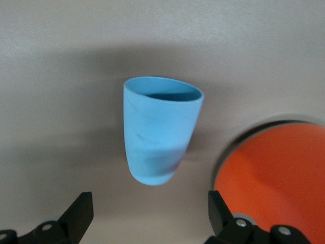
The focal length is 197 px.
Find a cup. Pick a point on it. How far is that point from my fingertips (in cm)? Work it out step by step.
Where the fingertips would meet: at (150, 194), depth ≈ 16.4 cm
Cup: at (159, 129), depth ≈ 18.1 cm
Forward = object depth − fingertip depth = 18.1 − 16.4 = 1.7 cm
Right of the fingertips ≈ 0.7 cm
Down from the fingertips ≈ -5.3 cm
Distance = √(forward² + right² + down²) = √(1.7² + 0.7² + (-5.3)²) = 5.6 cm
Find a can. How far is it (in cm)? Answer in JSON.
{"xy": [277, 170], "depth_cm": 17.6}
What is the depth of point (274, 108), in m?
0.238
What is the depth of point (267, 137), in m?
0.219
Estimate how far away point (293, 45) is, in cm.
21.1
